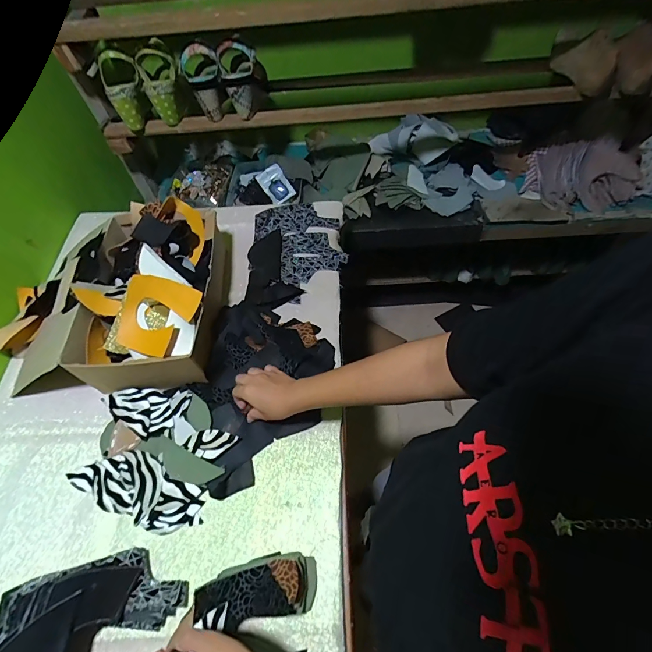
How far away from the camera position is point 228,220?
2.614 ft

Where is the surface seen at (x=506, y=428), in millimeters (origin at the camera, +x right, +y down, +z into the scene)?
(108, 61, 217)

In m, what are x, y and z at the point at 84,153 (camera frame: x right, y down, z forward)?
(-0.555, -0.397, 0.837)

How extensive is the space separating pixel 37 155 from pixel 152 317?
0.474 m

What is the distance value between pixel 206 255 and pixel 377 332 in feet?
2.803

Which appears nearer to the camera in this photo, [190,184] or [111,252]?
[111,252]

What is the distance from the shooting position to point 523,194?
95.7 centimetres

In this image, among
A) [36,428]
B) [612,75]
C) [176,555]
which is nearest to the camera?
[176,555]

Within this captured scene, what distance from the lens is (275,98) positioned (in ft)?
3.260

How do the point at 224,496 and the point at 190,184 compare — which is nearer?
the point at 224,496

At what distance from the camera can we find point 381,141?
42.11 inches

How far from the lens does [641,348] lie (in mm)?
175

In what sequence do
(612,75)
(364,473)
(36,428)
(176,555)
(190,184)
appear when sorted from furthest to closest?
(364,473) → (190,184) → (612,75) → (36,428) → (176,555)

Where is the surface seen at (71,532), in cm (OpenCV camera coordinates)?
(-35.9, 29.1, 51.2)

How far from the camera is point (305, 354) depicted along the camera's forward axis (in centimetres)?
62.9

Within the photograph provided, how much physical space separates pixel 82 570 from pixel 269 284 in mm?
499

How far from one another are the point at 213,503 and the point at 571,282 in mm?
1346

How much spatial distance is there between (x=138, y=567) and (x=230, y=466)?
16.0cm

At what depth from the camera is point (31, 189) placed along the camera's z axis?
723mm

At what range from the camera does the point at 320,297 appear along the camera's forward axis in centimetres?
71.2

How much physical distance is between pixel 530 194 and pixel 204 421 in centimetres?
95.9

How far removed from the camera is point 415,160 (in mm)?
1068

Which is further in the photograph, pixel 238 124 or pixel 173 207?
pixel 238 124
